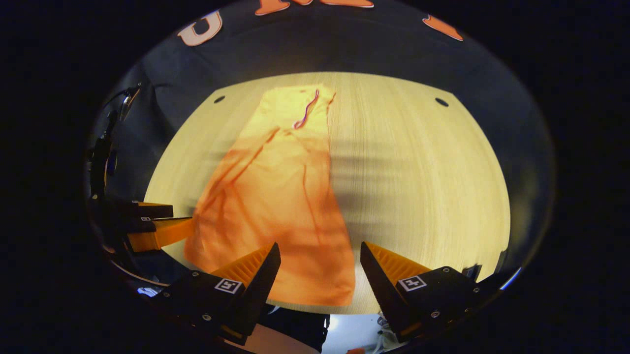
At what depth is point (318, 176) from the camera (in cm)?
22.9

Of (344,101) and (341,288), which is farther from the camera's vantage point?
(344,101)

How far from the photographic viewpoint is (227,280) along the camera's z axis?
6.7 centimetres

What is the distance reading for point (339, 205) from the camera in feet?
0.690

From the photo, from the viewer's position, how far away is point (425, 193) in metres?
0.203

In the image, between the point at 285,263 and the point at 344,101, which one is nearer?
the point at 285,263

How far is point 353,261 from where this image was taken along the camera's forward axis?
0.561 ft

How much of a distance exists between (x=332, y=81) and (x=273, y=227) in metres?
0.501

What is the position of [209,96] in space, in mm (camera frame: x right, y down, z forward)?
(-517, -470, 521)

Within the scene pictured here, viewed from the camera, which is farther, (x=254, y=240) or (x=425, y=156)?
(x=425, y=156)

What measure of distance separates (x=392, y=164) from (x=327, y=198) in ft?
0.410

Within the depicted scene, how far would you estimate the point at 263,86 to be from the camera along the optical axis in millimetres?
448

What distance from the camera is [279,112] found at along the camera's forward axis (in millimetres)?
313

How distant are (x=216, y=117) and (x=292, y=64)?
34.8 centimetres

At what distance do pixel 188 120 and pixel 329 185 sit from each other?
2.110 ft

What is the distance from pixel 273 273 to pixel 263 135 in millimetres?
257

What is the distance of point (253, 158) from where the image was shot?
24.8 cm

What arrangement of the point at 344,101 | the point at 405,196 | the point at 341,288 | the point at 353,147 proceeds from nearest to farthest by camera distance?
the point at 341,288 → the point at 405,196 → the point at 353,147 → the point at 344,101

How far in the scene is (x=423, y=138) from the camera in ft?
0.852

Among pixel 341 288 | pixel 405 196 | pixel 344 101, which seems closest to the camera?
pixel 341 288

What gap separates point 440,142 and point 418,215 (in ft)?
0.672

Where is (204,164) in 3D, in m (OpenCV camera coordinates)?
(-0.244, -0.042, 0.280)

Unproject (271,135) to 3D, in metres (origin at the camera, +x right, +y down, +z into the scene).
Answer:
(-0.082, -0.095, 0.269)
